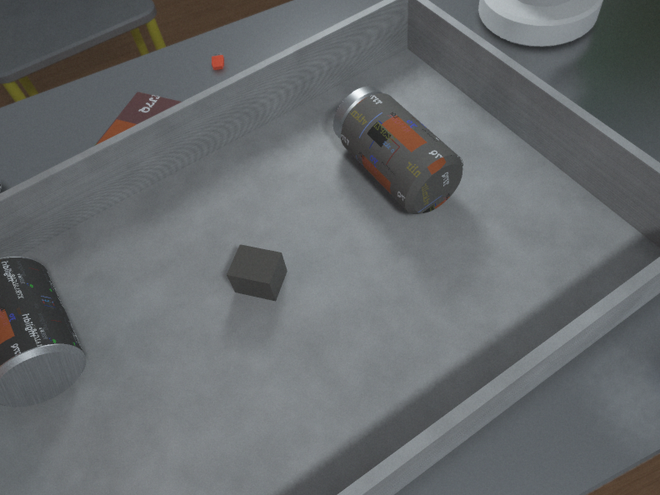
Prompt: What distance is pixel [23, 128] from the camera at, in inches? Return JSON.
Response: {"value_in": 27.1}

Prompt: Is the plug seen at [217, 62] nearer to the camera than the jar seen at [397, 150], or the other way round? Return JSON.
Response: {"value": "jar"}

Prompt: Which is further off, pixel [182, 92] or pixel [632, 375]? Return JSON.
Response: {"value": "pixel [182, 92]"}

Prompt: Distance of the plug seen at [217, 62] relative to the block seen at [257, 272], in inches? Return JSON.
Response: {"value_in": 13.2}

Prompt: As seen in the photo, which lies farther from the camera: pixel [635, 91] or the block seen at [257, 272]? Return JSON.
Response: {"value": "pixel [635, 91]"}

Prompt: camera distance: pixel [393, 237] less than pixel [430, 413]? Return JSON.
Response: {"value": false}

